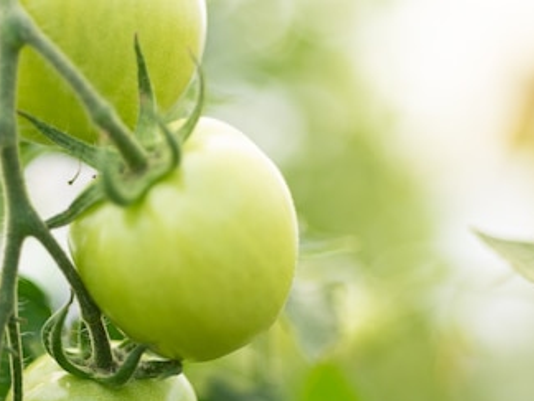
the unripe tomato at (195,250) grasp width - 63 millimeters
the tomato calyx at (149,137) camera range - 547 millimeters
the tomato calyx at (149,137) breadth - 47 millimeters
